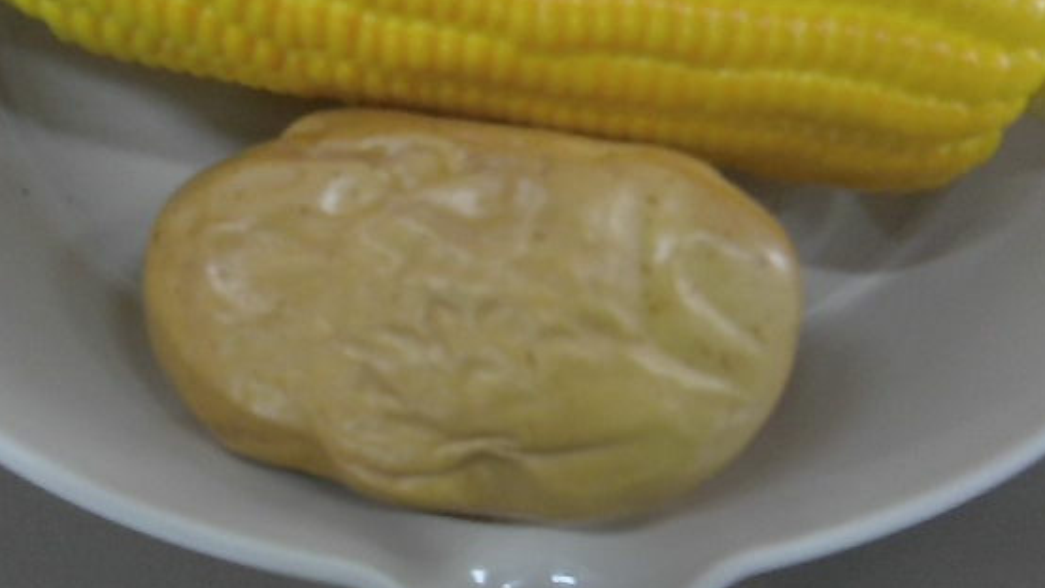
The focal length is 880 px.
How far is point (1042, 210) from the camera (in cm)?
14.9
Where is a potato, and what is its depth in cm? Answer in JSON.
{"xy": [470, 311], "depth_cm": 12.4}
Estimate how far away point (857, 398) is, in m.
0.146
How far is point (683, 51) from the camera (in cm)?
13.1
